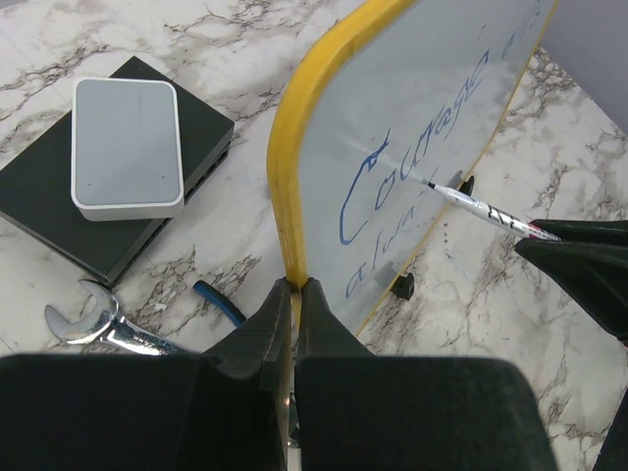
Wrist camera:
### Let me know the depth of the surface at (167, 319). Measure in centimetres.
about 30.7 centimetres

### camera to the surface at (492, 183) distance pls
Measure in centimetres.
about 45.9 centimetres

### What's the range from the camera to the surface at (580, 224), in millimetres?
about 231 millimetres

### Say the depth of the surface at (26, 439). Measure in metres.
about 0.031 metres

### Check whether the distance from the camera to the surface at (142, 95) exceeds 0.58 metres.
nope

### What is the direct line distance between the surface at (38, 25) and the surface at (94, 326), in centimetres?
about 28.6 centimetres

